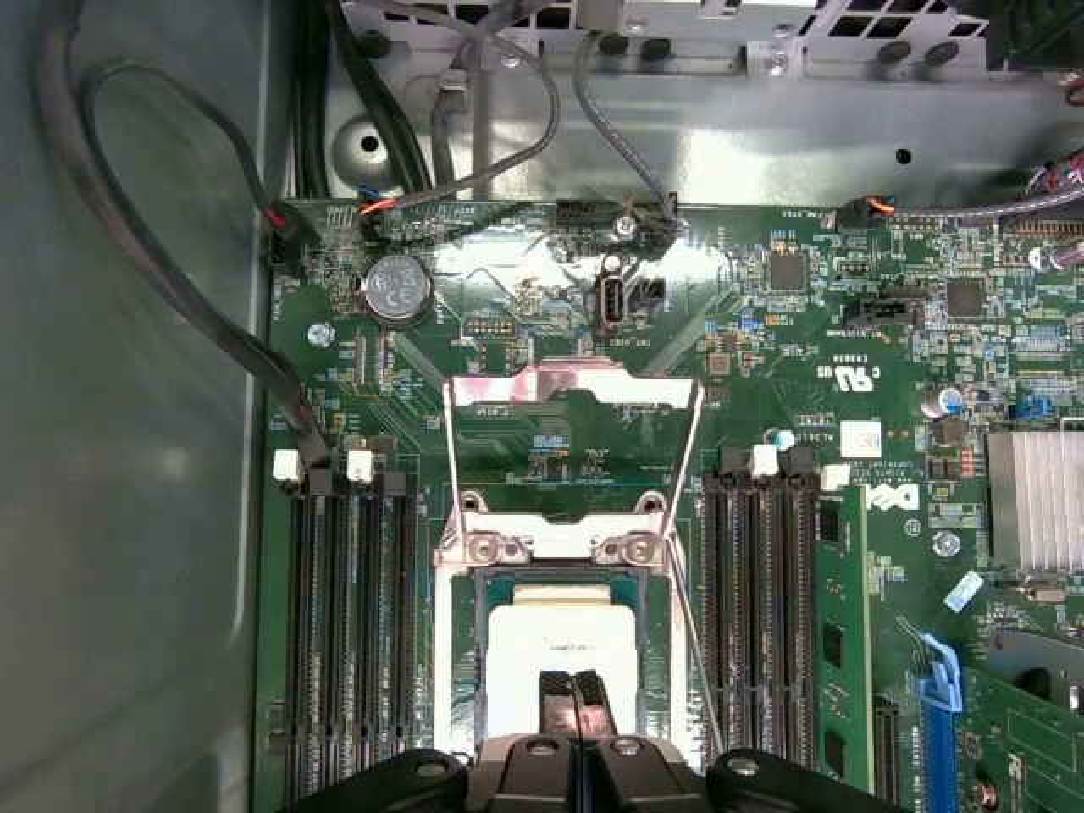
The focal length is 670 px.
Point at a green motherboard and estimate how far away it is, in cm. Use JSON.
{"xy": [852, 363], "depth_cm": 21.1}
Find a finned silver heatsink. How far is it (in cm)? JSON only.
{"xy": [1037, 466], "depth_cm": 19.9}
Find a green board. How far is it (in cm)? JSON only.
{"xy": [747, 322], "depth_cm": 21.1}
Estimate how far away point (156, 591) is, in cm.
15.0
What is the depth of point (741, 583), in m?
0.201
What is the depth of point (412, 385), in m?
0.206
